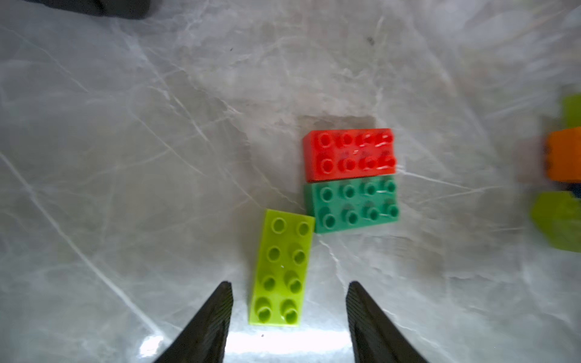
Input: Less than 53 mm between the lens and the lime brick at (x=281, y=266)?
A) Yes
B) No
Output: B
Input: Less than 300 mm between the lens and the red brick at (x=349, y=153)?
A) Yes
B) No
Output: A
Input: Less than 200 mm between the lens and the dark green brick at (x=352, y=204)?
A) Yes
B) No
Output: A
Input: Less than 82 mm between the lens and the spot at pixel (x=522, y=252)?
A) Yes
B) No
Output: B
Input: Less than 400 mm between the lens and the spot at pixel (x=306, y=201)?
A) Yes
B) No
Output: A
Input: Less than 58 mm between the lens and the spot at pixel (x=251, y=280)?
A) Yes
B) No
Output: B
